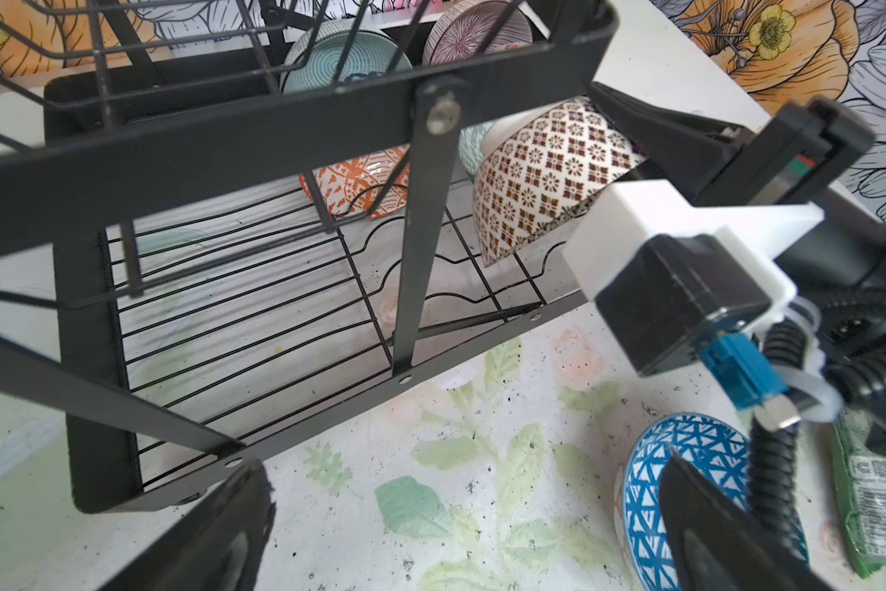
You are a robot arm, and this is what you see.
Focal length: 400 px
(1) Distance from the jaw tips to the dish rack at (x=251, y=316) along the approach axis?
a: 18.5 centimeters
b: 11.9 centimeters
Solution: a
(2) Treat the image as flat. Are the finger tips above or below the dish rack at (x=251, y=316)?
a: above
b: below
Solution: b
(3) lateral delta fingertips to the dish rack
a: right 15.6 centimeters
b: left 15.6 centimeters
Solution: b
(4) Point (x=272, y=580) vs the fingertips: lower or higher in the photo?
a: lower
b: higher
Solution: a
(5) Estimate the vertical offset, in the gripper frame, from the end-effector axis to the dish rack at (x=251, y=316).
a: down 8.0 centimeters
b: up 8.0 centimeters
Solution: a
